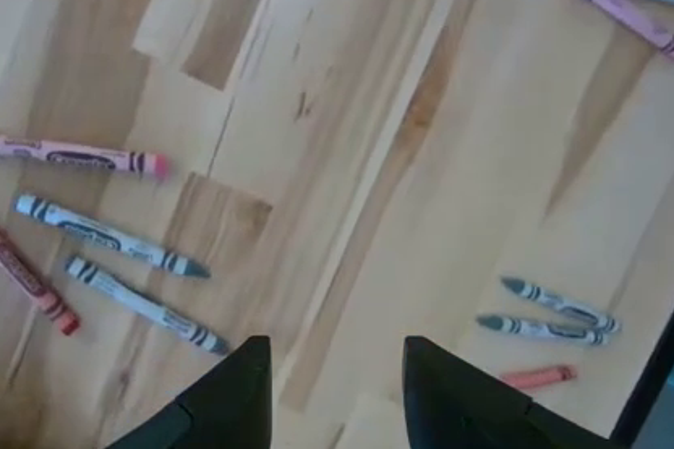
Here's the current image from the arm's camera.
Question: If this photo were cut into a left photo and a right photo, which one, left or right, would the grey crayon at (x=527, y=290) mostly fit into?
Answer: right

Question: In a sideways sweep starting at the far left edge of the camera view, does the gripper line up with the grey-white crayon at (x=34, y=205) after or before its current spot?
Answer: before

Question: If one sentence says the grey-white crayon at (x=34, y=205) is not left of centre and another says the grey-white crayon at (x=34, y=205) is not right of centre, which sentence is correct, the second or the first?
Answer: the second

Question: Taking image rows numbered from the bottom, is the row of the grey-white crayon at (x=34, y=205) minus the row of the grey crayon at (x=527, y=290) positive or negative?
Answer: positive

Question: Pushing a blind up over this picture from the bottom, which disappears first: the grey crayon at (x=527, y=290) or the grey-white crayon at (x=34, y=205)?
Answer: the grey crayon

